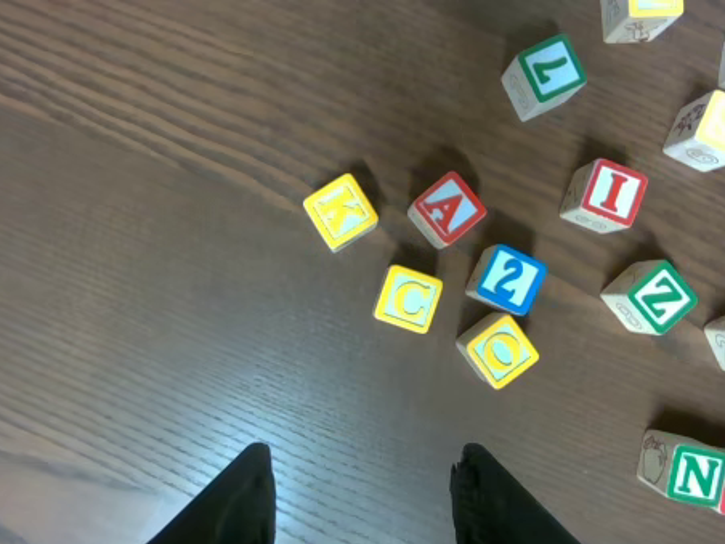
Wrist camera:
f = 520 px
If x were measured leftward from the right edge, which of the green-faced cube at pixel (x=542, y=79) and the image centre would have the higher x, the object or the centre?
the centre
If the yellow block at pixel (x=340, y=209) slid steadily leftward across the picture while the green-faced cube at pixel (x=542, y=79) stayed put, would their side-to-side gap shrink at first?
no
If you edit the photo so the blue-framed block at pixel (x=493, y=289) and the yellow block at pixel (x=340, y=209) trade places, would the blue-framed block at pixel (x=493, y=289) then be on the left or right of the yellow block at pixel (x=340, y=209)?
left
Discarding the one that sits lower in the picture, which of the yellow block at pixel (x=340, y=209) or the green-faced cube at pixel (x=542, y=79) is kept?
the green-faced cube
